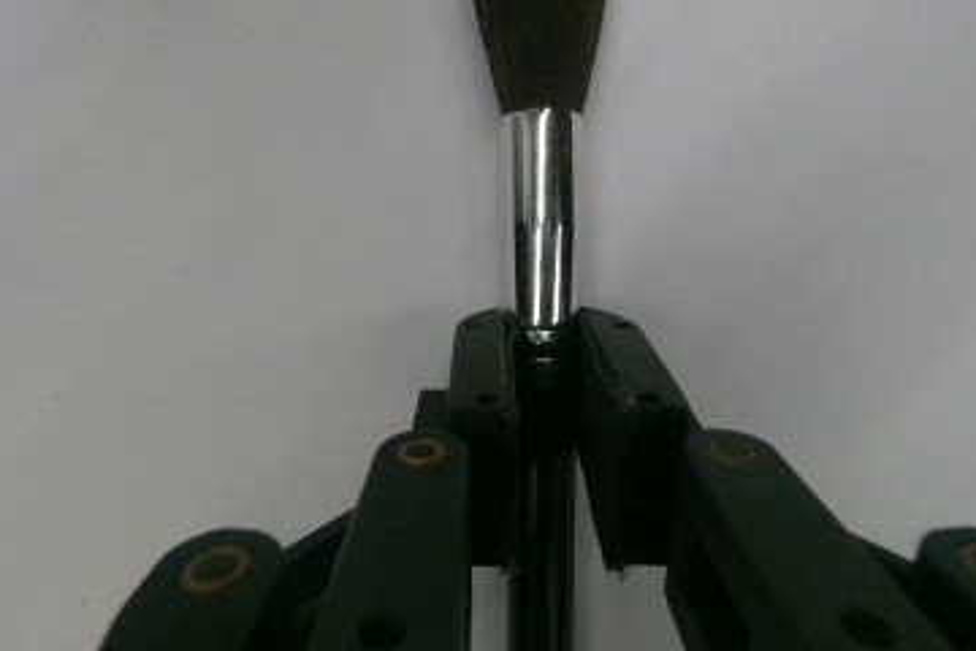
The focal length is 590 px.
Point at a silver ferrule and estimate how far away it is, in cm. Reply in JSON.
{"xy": [540, 128], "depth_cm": 8.6}
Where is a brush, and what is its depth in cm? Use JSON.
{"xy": [540, 33], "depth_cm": 8.8}
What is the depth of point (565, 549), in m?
0.088
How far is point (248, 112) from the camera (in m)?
0.110
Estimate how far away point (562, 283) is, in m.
0.089
